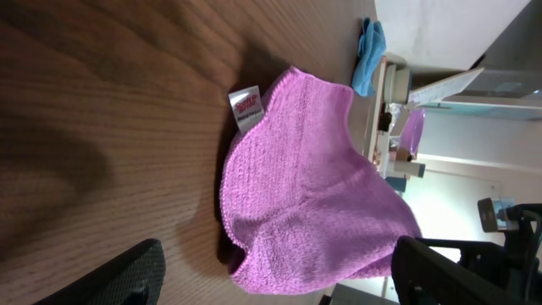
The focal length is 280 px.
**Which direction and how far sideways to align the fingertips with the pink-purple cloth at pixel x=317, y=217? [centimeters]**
Right: 4.9 centimeters

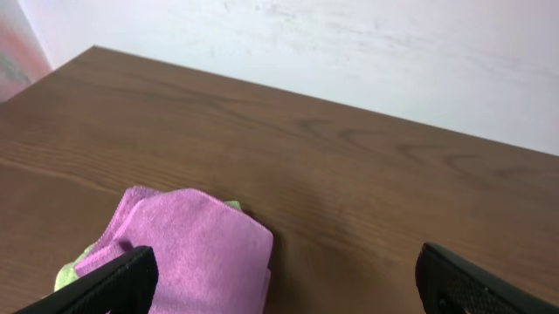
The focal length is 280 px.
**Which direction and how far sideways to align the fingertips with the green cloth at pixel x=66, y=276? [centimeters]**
Left: 21.3 centimeters

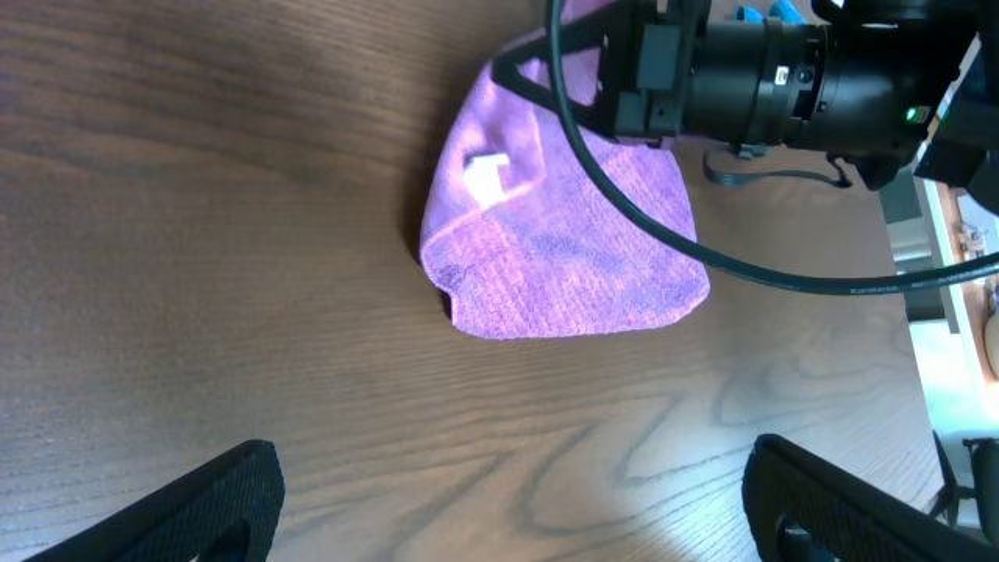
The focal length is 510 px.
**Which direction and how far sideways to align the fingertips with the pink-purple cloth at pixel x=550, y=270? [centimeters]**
Right: 3.3 centimeters

